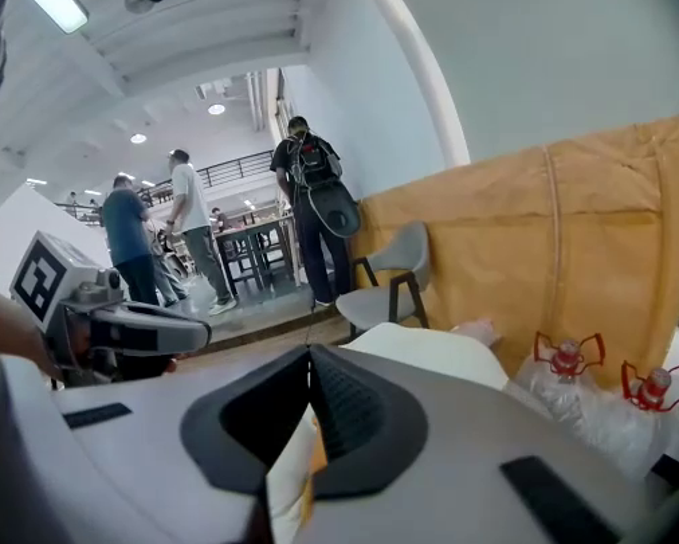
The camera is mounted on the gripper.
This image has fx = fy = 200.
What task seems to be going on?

Grippers appear to be in use near some bagged items, but the exact task isn't clear.

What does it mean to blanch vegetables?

Boil briefly, then cool in ice water

Tell me the distance from the camera to the spot at pixel <156, 333>. Reply in plain English.

That's 0.13 metres.

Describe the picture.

A wide-angle view past a gripper's dark jaws shows a large indoor space with several people standing around, furniture, and a wall partly covered in brown material.

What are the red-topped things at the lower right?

Clear plastic bottles with red handles

Of the two, the spot at pixel <474, 152> and the spot at pixel <236, 239>, which is closest to the camera? Reply in plain English.

the spot at pixel <474, 152>

If I'm looking through this camera, how far away is the spot at pixel <326, 305>? Reply in plain English.

Roughly 1.74 metres from the viewpoint.

Can you tell how far the white armchair at <427, 352> is from the camera? Reply in plain English.

Depth: 0.54 metres.

